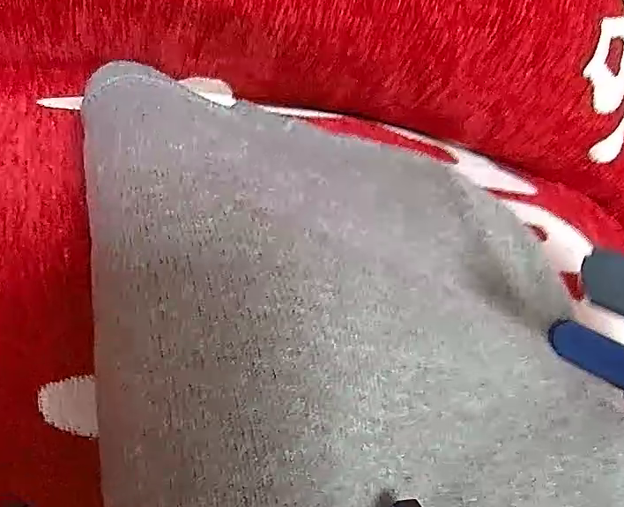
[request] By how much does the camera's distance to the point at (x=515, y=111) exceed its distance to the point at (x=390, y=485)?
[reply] ~21.1 cm
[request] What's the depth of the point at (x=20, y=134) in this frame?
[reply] ~23.7 cm
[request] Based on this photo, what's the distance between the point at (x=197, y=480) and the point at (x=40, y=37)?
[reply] ~23.1 cm
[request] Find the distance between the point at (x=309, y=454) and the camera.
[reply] ~12.5 cm
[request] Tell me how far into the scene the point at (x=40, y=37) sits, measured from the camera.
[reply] ~23.6 cm
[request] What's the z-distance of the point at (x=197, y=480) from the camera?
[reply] ~11.5 cm
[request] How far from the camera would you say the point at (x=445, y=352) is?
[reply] ~17.1 cm
